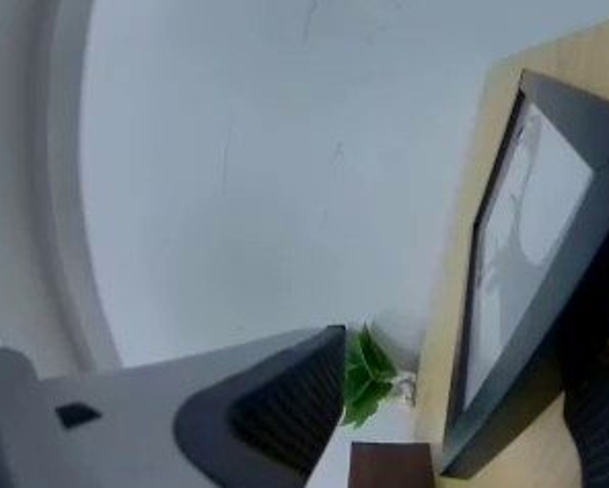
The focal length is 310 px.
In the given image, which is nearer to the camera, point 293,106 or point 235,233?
point 293,106

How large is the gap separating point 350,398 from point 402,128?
41.2 centimetres

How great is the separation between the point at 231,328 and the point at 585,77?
0.586 m

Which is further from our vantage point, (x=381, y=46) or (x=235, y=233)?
(x=235, y=233)

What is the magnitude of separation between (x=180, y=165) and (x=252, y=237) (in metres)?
0.145

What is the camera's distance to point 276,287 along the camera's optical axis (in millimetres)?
504

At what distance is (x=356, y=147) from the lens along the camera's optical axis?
1.249 ft

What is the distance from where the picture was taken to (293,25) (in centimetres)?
34.2

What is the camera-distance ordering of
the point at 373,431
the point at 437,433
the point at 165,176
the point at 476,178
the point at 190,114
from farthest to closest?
the point at 373,431
the point at 165,176
the point at 190,114
the point at 437,433
the point at 476,178

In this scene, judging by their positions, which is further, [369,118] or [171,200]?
[171,200]

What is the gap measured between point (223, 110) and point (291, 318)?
1.049 ft

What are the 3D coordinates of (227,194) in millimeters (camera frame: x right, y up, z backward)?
(-109, 66, -461)

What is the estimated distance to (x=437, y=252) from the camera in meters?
0.409

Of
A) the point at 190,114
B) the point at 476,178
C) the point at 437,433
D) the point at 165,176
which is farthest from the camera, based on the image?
the point at 165,176

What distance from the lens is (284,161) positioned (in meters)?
0.416

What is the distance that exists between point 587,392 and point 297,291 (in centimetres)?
44.6

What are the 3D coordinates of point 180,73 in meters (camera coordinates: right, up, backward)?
(-0.185, 0.218, -0.410)

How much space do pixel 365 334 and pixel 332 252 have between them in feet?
0.458

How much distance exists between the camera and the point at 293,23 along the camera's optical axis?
0.341m

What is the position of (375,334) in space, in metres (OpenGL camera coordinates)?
(0.105, -0.147, -0.496)

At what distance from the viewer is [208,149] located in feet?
1.447

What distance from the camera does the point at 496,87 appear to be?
253 mm

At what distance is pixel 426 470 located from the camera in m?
0.333
